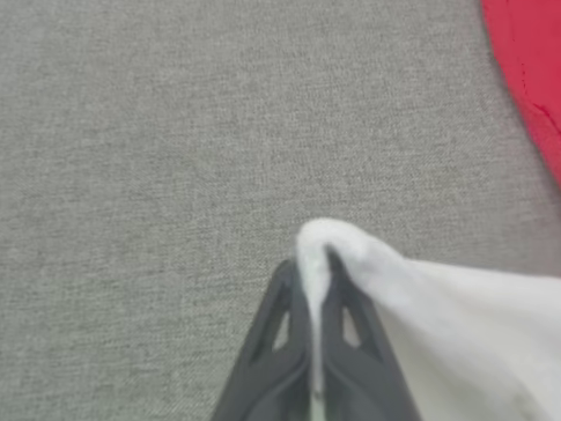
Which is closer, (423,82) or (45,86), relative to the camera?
(423,82)

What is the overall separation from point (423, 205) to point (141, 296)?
89 mm

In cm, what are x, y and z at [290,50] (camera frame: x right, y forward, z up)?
(0.5, 23.3, 6.5)

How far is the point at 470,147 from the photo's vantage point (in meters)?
0.186

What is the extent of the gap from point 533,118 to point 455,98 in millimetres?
29

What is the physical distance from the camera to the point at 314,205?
0.588ft

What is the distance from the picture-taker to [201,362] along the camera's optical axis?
152 millimetres

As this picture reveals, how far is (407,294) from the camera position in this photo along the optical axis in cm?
9.5

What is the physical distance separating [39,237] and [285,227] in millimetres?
77

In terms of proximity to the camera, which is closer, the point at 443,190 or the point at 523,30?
the point at 443,190

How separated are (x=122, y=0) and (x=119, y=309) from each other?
17.2 cm

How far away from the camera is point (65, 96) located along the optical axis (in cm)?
23.2

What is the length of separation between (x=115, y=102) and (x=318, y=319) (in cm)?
16.5

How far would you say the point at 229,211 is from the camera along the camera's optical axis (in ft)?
0.599

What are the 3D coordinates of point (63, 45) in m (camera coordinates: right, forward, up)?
(-0.093, 0.256, 0.071)

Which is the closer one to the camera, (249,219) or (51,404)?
(51,404)

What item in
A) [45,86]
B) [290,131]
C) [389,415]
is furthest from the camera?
[45,86]

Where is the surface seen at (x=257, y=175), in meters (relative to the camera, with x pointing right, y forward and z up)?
(-0.007, 0.190, 0.012)

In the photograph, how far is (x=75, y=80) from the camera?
9.33 inches

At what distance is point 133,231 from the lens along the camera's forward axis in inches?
7.17

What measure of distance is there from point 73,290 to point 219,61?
0.110 m

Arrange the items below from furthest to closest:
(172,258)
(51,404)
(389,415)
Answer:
(172,258), (51,404), (389,415)

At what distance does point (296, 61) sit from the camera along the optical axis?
0.227m
